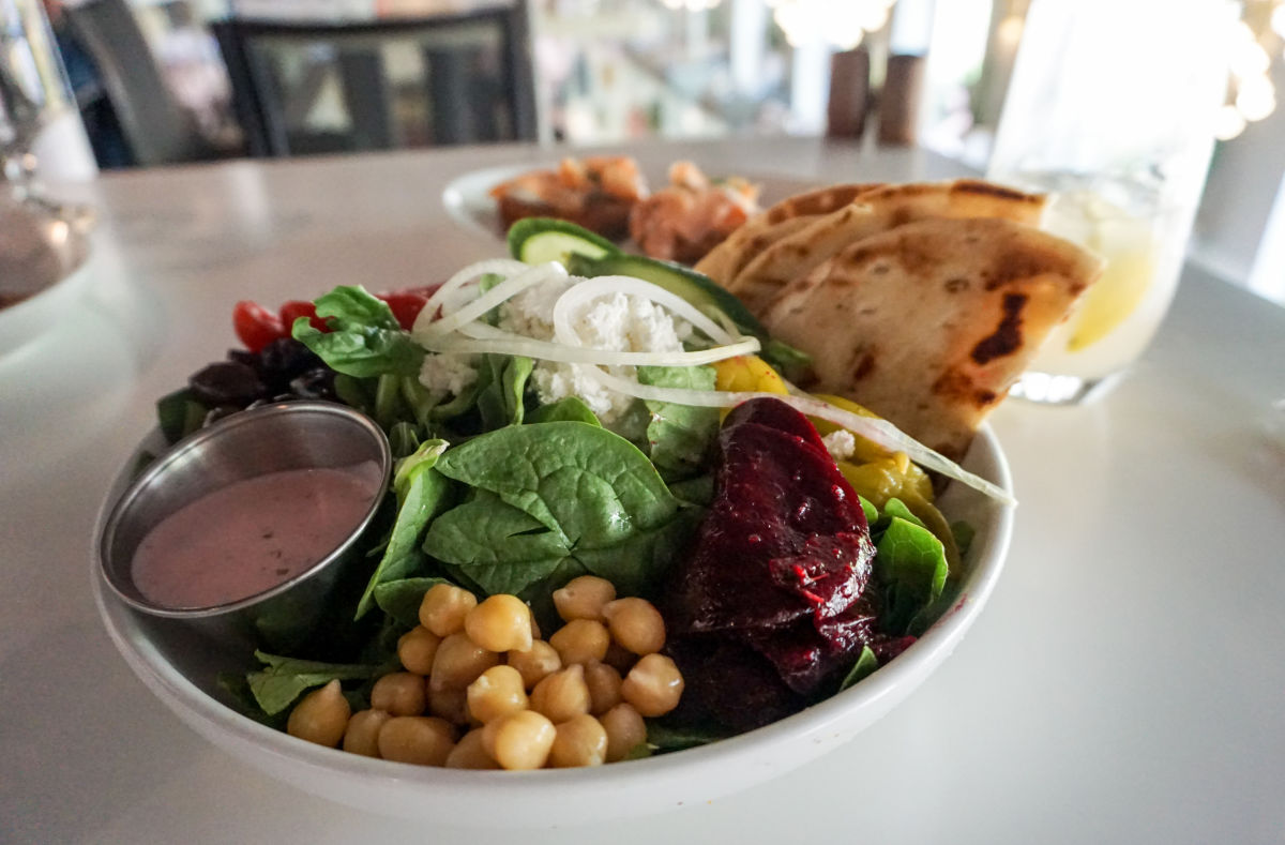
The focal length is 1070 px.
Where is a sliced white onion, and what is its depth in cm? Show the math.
Pixel: (820, 411)
Edges: (589, 373), (1013, 500)
Apparent span = sqrt((1013 - 589)**2 + (500 - 373)**2) = 443 px
Physical span ~ 10.4 cm
Distance from the camera = focal length * physical span / apparent span = 1070 * 10.4 / 443 = 25.1 cm
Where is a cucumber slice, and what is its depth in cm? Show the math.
Pixel: (673, 284)
Edges: (572, 256), (765, 330)
Apparent span = sqrt((765 - 572)**2 + (330 - 256)**2) = 207 px
Physical span ~ 5.4 cm
Distance from the camera = focal length * physical span / apparent span = 1070 * 5.4 / 207 = 27.9 cm
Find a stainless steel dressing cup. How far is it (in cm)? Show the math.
Pixel: (230, 466)
Edges: (130, 605), (366, 418)
Apparent span = sqrt((366 - 130)**2 + (605 - 418)**2) = 301 px
Physical span ~ 7.1 cm
Distance from the camera = focal length * physical span / apparent span = 1070 * 7.1 / 301 = 25.2 cm
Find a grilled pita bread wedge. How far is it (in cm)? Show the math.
Pixel: (932, 318)
Edges: (775, 336), (1097, 277)
Apparent span = sqrt((1097 - 775)**2 + (336 - 277)**2) = 327 px
Physical span ~ 8.3 cm
Distance from the camera = focal length * physical span / apparent span = 1070 * 8.3 / 327 = 27.2 cm
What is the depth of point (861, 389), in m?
0.282
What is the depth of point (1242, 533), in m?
0.277
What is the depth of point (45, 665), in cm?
24.5
